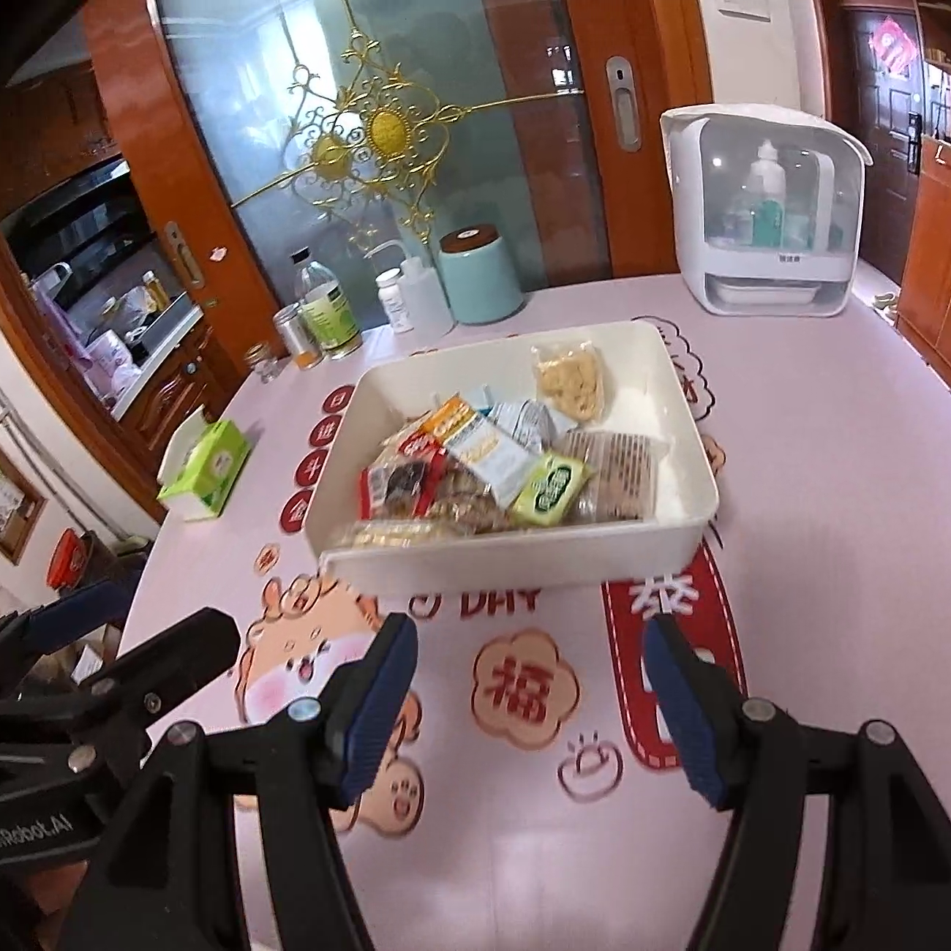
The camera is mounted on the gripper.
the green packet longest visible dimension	0.061 meters.
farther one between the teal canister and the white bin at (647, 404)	The teal canister.
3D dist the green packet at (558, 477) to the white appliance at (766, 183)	0.479 meters.
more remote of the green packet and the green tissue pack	The green tissue pack.
